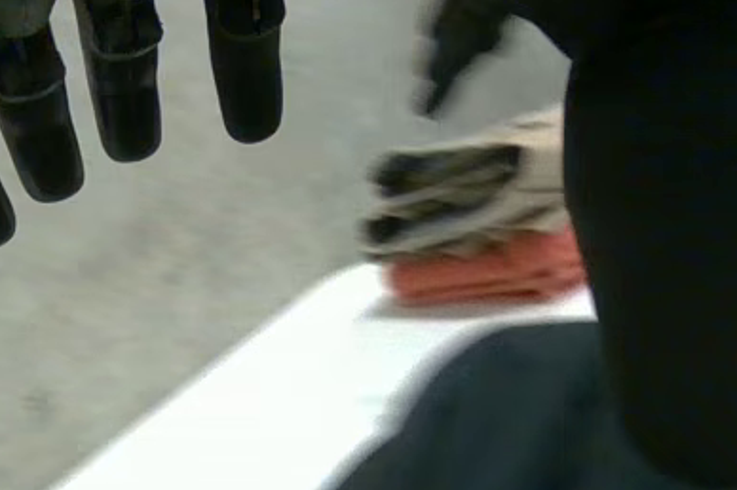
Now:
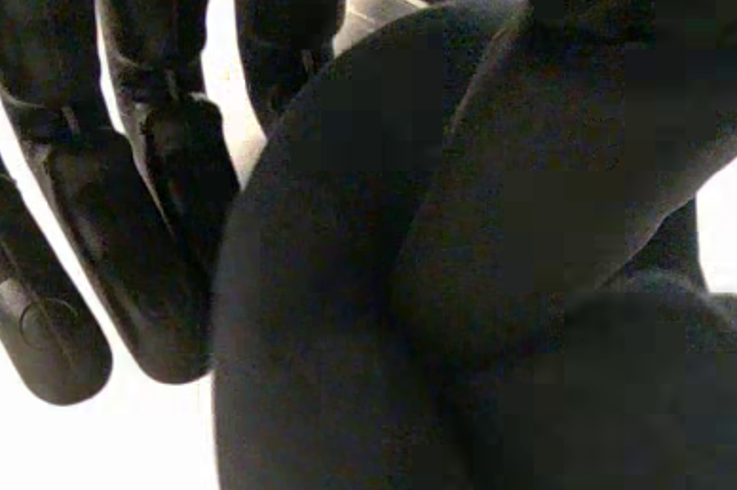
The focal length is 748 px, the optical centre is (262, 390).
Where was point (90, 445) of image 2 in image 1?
[142, 286]
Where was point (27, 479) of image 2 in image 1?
[72, 296]
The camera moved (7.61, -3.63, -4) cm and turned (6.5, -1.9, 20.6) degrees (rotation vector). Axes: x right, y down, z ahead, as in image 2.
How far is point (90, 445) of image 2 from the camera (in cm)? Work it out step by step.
Match in image 1: (142, 286)
Lens distortion: small
With the camera's turn undone = (142, 286) rotated by (-6.5, 1.9, -20.6) degrees = (154, 414)
Parallax in x = 154 - 90 = 64 px
Pixels from centre = 154 - 262 = -108 px
Depth = (focal length * move right - pixels from centre * move ahead) / parallax = (748 * 7.61 - (-108) * (-4)) / 64 = (5692.28 - 432) / 64 = 5260.28 / 64 = 82.2 cm
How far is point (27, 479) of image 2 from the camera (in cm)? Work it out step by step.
Match in image 1: (72, 296)
Lens distortion: small
With the camera's turn undone = (72, 296) rotated by (-6.5, 1.9, -20.6) degrees = (93, 447)
Parallax in x = 93 - 27 = 66 px
Pixels from centre = 93 - 262 = -169 px
Depth = (focal length * move right - pixels from centre * move ahead) / parallax = (748 * 7.61 - (-169) * (-4)) / 66 = (5692.28 - 676) / 66 = 5016.28 / 66 = 76.0 cm
